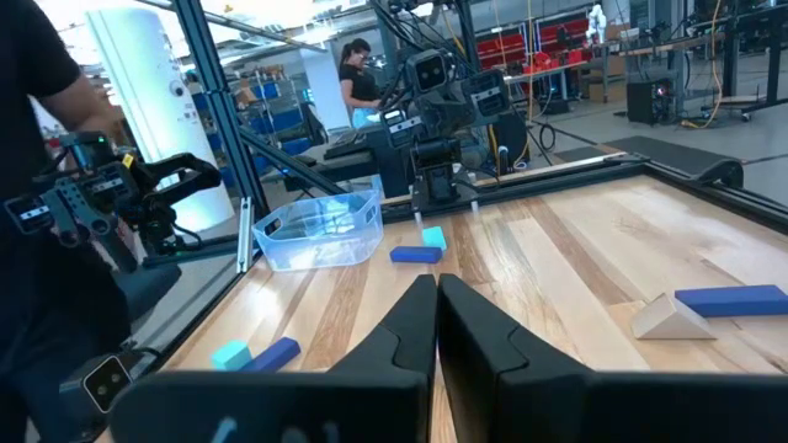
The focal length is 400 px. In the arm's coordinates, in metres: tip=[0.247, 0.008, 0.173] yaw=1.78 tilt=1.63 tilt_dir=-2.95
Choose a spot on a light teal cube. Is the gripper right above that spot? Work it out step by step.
Light teal cube: at (230, 357)
Spot straight below the gripper: below the picture
Gap right in the picture: about -0.220 m
Gap up in the picture: about 0.245 m
Picture right, in the arm's axes = (cos(yaw), sin(yaw)) = (cos(1.78), sin(1.78)) = (-0.208, 0.978)
Picture up, in the arm's axes = (-sin(yaw), cos(yaw)) = (-0.978, -0.208)
Move = gap right * picture right + gap up * picture up = -0.220 * (-0.208, 0.978) + 0.245 * (-0.978, -0.208) = (-0.194, -0.266) m
Target = tip + move = (0.247, 0.008) + (-0.194, -0.266) = (0.053, -0.258) m
Length of the move = sqrt((-0.194)^2 + (-0.266)^2) = 0.329 m
Lined up (within 0.02 m)? 0.329 >= 0.02, so no
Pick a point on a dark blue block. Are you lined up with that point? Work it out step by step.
Dark blue block: at (740, 300)
Spot straight below the gripper: below the picture
Gap right in the picture: about 0.246 m
Gap up in the picture: about 0.207 m
Picture right, in the arm's axes = (cos(yaw), sin(yaw)) = (cos(1.78), sin(1.78)) = (-0.208, 0.978)
Picture up, in the arm's axes = (-sin(yaw), cos(yaw)) = (-0.978, -0.208)
Move = gap right * picture right + gap up * picture up = 0.246 * (-0.208, 0.978) + 0.207 * (-0.978, -0.208) = (-0.254, 0.198) m
Target = tip + move = (0.247, 0.008) + (-0.254, 0.198) = (-0.007, 0.206) m
Length of the move = sqrt((-0.254)^2 + 0.198^2) = 0.322 m
Lined up (within 0.02 m)? 0.322 >= 0.02, so no
